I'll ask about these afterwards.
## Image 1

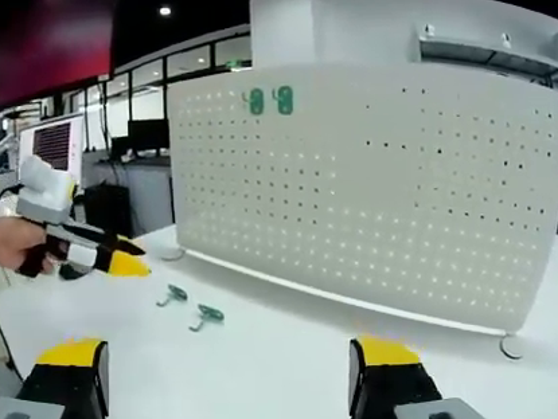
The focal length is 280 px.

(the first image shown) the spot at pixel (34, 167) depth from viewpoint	223 mm
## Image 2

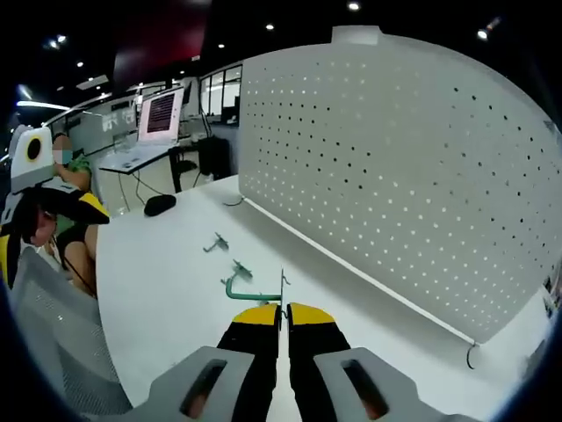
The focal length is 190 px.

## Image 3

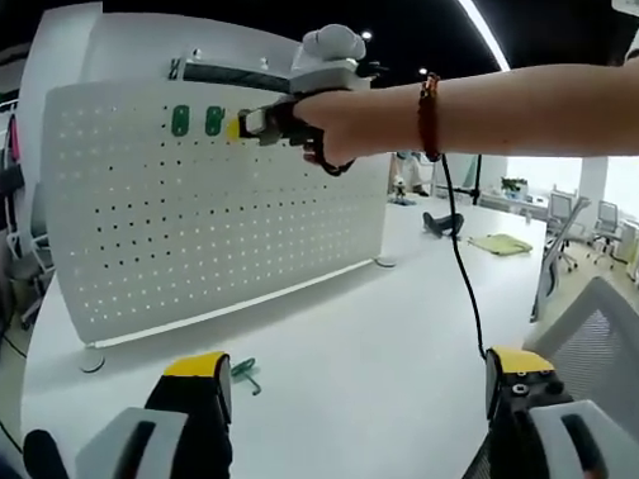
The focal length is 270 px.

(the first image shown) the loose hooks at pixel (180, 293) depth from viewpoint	433 mm
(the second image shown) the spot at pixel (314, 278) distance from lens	301 mm
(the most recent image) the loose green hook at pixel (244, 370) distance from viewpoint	310 mm
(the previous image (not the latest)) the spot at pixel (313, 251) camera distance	355 mm
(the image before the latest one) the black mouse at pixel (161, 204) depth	412 mm
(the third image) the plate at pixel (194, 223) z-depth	372 mm
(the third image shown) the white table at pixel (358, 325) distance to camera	430 mm
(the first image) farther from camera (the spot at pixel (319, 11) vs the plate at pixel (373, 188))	the spot at pixel (319, 11)
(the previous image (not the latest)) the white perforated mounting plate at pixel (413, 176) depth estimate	193 mm
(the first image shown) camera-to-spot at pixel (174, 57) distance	4036 mm
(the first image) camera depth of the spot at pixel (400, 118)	348 mm
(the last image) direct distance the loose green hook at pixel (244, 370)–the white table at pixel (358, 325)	205 mm
